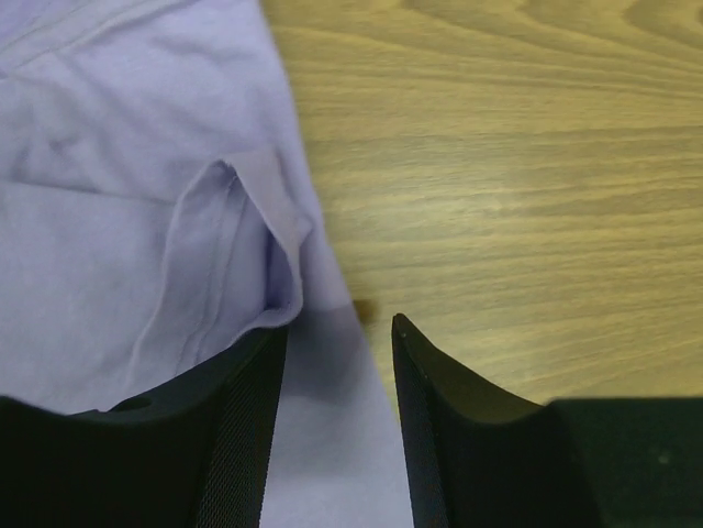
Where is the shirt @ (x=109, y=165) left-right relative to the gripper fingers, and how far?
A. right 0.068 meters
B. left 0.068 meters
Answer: B. left 0.068 meters
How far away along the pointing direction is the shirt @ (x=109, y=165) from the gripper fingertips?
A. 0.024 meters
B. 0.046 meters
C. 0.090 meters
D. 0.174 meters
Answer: A. 0.024 meters
